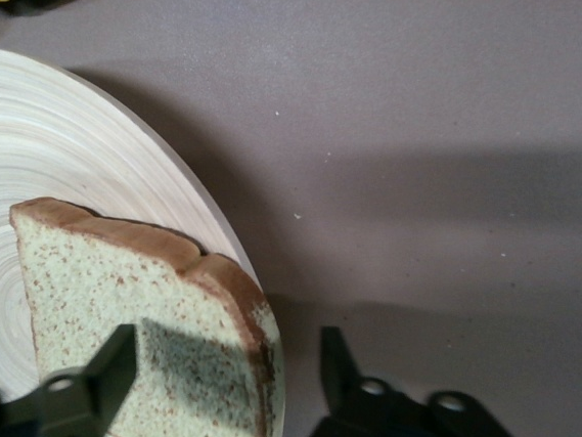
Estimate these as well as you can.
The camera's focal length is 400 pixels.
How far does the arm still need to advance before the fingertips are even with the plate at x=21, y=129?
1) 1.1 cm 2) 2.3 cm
2) 2.3 cm
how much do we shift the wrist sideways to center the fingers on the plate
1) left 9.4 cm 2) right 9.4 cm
1) left 9.4 cm
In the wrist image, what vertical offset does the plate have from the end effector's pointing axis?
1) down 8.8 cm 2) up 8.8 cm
2) up 8.8 cm
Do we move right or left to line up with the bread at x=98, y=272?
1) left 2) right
1) left
